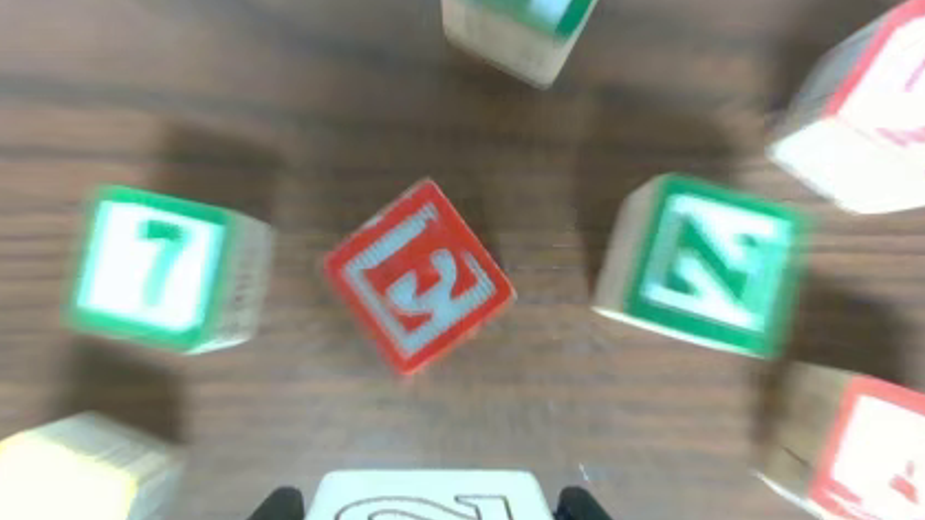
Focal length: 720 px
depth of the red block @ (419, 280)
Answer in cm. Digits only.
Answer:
14
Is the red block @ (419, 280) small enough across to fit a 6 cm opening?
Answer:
yes
